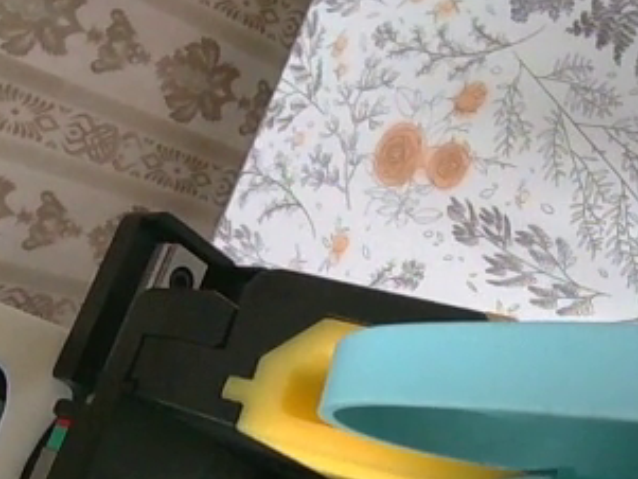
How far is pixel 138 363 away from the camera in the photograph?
0.14 m

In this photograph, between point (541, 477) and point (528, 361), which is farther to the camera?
point (541, 477)

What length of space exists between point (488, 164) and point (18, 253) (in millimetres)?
361

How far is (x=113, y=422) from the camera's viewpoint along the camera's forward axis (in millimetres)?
139

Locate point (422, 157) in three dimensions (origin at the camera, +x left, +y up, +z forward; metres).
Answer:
(-0.061, 0.047, 0.488)

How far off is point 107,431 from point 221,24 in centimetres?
55.4

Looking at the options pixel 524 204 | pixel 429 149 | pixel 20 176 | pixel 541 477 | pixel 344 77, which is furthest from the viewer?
pixel 20 176

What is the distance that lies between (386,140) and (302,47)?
12.8 cm

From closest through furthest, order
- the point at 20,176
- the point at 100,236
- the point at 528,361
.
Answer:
the point at 528,361 → the point at 20,176 → the point at 100,236

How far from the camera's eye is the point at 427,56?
0.51m

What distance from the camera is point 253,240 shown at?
58.6 cm

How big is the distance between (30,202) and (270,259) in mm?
189

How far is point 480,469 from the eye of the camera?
0.372 feet

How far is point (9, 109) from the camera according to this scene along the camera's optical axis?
1.908ft

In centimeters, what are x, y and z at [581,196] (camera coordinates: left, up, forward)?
(-12.8, 2.1, 40.5)

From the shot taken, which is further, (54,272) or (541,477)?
(54,272)

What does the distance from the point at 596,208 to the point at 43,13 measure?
39.2cm

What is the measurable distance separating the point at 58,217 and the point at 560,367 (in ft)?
1.97

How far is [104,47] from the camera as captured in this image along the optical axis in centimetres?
60.6

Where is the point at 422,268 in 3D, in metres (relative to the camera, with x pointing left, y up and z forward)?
(-0.058, -0.017, 0.467)

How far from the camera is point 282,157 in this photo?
58.4 cm

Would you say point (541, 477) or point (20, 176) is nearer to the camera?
point (541, 477)

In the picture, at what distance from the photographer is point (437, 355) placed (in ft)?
0.26
